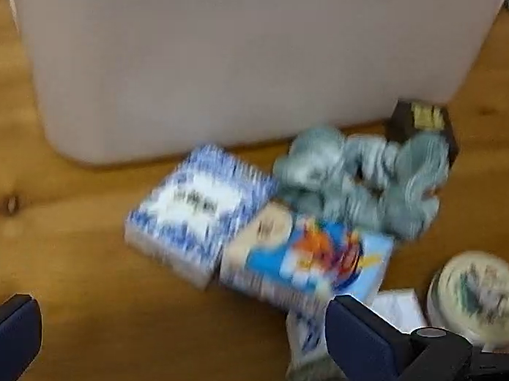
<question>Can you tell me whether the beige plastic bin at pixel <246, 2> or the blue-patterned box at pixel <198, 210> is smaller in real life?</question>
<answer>blue-patterned box</answer>
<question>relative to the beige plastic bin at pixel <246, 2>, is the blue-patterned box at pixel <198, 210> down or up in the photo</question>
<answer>down</answer>
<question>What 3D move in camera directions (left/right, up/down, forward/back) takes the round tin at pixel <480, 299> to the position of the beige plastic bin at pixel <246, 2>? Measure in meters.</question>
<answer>0.111 to the left, 0.130 up, 0.001 back</answer>
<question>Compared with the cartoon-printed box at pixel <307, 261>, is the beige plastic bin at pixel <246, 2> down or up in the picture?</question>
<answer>up</answer>
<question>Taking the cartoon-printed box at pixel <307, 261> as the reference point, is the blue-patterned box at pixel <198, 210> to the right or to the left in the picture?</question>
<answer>left</answer>
